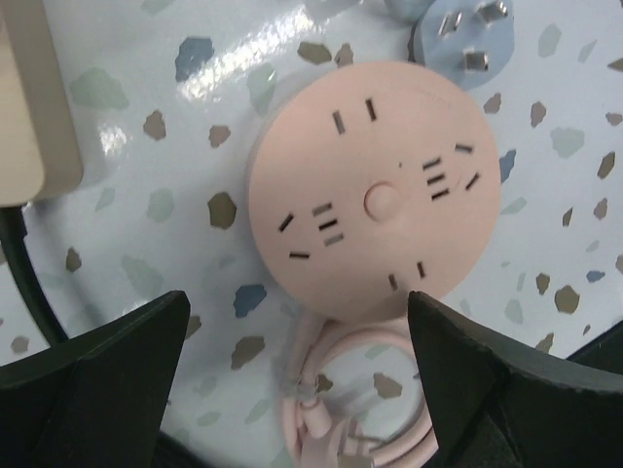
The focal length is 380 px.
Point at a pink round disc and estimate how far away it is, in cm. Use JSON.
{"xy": [374, 189], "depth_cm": 14.0}
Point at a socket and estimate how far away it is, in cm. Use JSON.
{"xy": [20, 107], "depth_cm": 11.4}
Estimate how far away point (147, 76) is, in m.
0.143
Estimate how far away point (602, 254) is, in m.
0.206
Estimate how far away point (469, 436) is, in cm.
9.3
